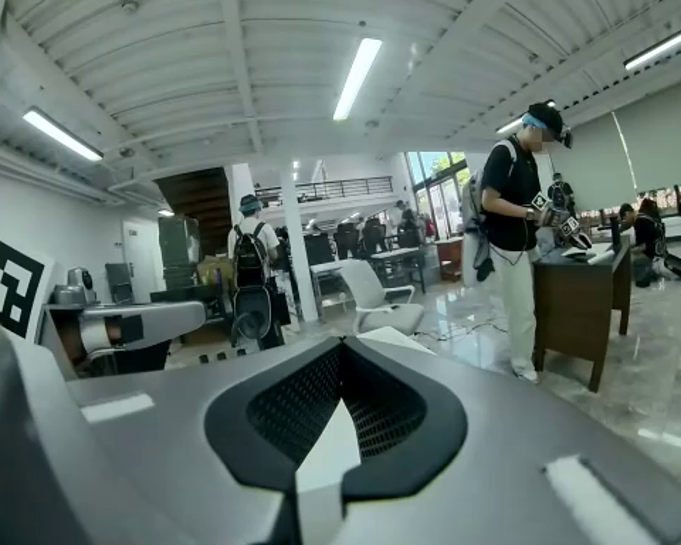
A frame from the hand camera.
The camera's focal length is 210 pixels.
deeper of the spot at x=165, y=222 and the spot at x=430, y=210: spot at x=430, y=210
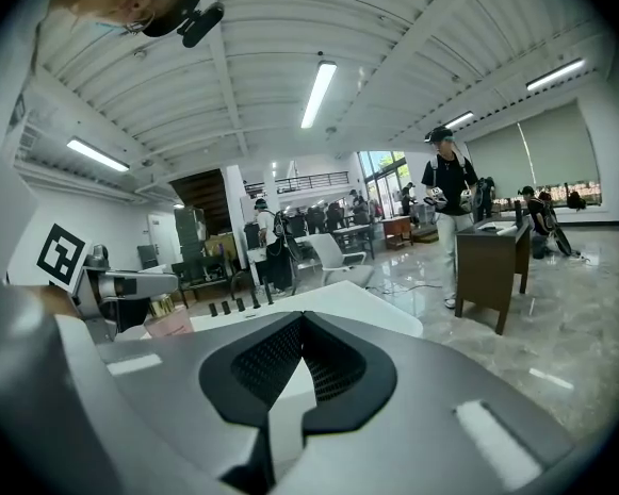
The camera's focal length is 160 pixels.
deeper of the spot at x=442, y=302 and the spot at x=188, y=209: spot at x=188, y=209
